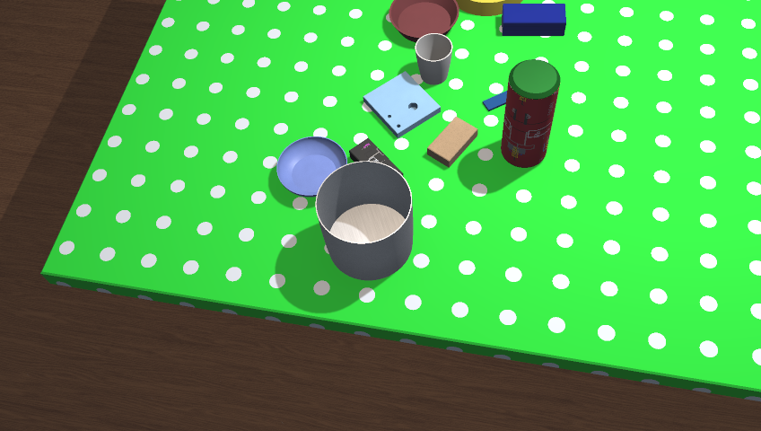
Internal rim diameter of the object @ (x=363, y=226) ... 0.097 m
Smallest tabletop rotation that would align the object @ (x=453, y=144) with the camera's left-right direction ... 51 deg
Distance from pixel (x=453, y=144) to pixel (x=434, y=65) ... 0.103 m
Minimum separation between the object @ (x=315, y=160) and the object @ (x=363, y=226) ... 0.024 m
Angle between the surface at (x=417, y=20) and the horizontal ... 0 deg
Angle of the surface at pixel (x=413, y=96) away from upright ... 90 deg
